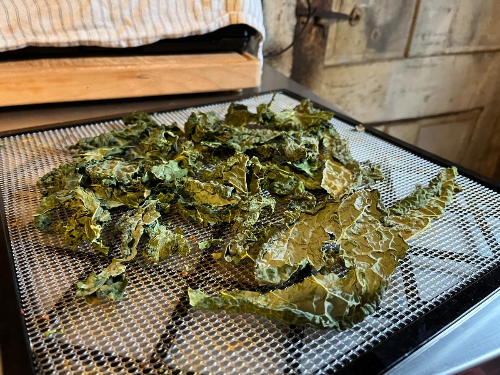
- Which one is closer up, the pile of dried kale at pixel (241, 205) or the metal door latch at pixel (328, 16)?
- The pile of dried kale.
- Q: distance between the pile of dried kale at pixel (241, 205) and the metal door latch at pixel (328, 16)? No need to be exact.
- Roughly 44 cm.
